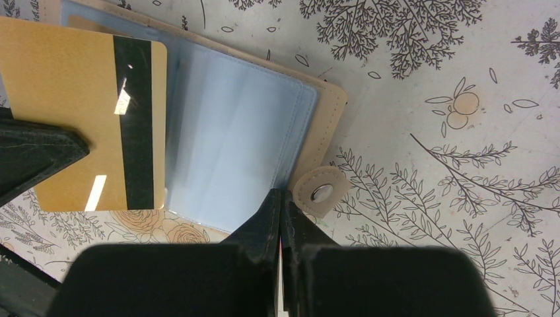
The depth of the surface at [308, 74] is 5.2 inches.
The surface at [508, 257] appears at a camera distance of 5.6 inches.
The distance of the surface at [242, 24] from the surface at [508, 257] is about 6.8 inches.
